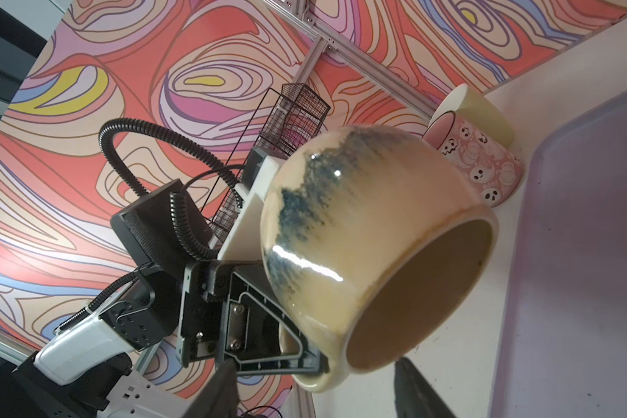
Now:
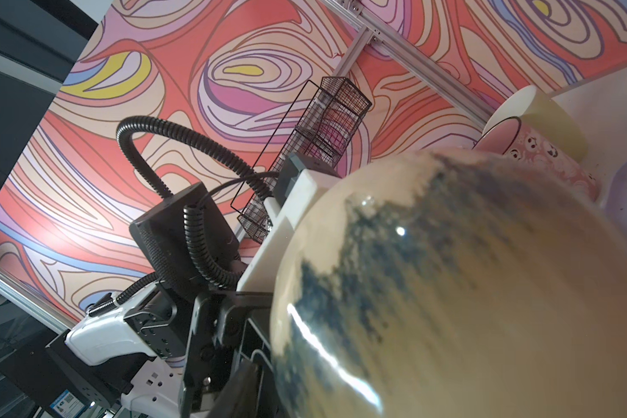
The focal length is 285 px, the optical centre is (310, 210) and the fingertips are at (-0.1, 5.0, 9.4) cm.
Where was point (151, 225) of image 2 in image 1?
[137, 213]
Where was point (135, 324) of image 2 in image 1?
[111, 318]
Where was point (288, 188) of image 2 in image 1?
[255, 172]
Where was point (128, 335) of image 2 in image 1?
[105, 335]
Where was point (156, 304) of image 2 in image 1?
[132, 293]
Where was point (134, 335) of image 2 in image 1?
[111, 332]
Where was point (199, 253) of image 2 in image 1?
[183, 232]
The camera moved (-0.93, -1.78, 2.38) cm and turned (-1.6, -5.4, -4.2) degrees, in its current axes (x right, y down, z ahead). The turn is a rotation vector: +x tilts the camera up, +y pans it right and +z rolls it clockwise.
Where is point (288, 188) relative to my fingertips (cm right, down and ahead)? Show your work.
In image 1: (255, 172)
Lens distortion: small
With the camera's turn undone = (255, 172) rotated by (1.6, 5.4, 4.2) degrees = (285, 162)
Disparity in y = 162 - 188 = -26 px
Pixels from centre = 162 - 210 = -48 px
Depth = (focal length * move down - pixels from centre * move ahead) / disparity = (285 * (-1.78) - (-48) * 2.38) / (-26) = (-507.3 - (-114.24)) / (-26) = -393.06 / (-26) = 15.1 cm
Right of the camera = (x - centre x) * depth / focal length = (288 - 310) * 15.1 / 285 = -1.2 cm
Down from the camera = (y - centre y) * depth / focal length = (188 - 210) * 15.1 / 285 = -1.2 cm
Offset = (right, down, depth) - fingertips = (-1.2, -1.2, 15.1) - (-0.1, 5.0, 9.4) = (-1.1, -6.2, 5.7) cm
If I closed now, would that point be between the fingertips? no
